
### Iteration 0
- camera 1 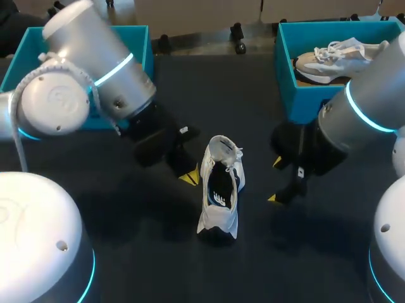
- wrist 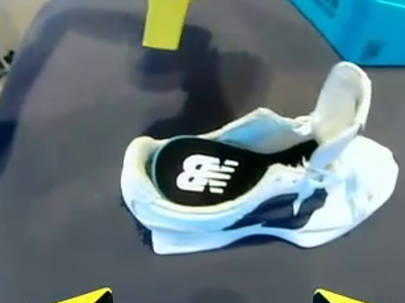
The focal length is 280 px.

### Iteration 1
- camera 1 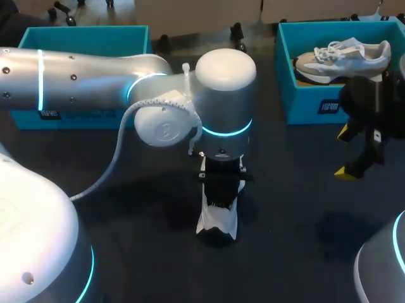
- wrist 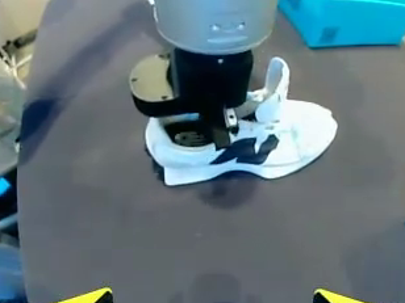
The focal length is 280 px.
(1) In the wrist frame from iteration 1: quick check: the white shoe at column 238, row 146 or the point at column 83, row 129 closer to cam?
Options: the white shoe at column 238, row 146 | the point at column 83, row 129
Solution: the white shoe at column 238, row 146
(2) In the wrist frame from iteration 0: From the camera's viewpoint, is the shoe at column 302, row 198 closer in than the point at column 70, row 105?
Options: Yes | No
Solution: Yes
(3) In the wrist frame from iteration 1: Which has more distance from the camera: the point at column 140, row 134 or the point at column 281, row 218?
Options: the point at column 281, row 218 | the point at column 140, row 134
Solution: the point at column 140, row 134
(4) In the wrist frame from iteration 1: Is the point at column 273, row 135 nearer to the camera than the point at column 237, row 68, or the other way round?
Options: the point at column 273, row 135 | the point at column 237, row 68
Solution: the point at column 237, row 68
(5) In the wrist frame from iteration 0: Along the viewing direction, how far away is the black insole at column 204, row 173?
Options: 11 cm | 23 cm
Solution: 23 cm
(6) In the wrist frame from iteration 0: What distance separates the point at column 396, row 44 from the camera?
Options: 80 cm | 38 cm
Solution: 38 cm
